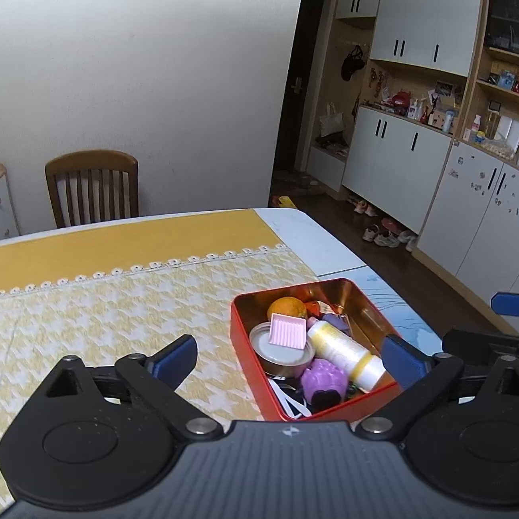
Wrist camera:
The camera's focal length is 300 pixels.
Grasp planning: width of the pink ribbed tray? Tell me briefly.

A gripper closing on the pink ribbed tray needs an opening of about 4.3 cm.

